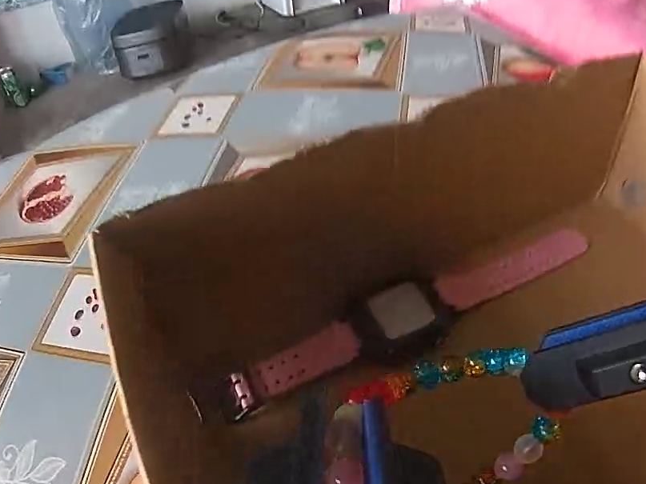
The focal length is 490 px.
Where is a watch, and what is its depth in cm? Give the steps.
Position in the image: (389, 326)
Endpoints: (383, 288), (415, 356)
Apparent size = sqrt((415 - 383)^2 + (356 - 288)^2) = 75 px
Actual size: about 3.8 cm
Distance from the camera = focal length * actual size / apparent size = 490 * 3.8 / 75 = 24.8 cm
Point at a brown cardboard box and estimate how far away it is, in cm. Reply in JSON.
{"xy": [211, 280], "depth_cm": 20.5}
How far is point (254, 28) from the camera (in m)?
1.568
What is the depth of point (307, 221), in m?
0.211
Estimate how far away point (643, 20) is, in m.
0.433
